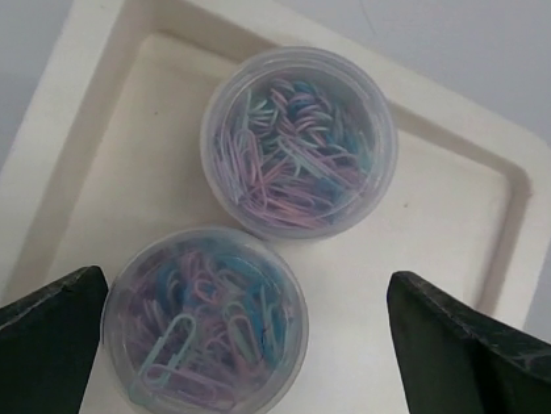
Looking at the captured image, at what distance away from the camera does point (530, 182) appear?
0.683 feet

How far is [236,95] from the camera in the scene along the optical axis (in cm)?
16.3

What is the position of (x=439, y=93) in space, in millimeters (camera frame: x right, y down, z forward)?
(62, -43, 198)

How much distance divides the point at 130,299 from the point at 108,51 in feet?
0.265

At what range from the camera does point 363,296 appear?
8.18 inches

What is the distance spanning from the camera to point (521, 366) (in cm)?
7.8

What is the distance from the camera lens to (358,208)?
6.32 inches

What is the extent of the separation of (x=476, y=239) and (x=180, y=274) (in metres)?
0.128

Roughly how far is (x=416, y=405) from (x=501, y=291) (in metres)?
0.102

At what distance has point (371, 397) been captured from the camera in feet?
0.677

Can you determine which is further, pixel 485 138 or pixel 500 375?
pixel 485 138

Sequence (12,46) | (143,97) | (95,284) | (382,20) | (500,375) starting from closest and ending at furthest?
1. (500,375)
2. (95,284)
3. (143,97)
4. (12,46)
5. (382,20)

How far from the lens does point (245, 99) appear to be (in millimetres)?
165

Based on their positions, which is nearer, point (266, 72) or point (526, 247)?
point (266, 72)

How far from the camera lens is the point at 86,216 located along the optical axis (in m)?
0.195

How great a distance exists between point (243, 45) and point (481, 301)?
0.139 m

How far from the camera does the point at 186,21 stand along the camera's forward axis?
186mm

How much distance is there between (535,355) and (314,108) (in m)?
0.106

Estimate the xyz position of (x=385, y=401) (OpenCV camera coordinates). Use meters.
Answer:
(0.045, 0.079, 0.207)

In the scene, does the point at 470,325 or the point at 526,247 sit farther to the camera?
the point at 526,247

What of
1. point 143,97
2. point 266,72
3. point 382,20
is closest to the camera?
point 266,72

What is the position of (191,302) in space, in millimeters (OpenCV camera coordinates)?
(-25, 28, 152)

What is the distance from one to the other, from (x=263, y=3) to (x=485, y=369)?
0.461 feet
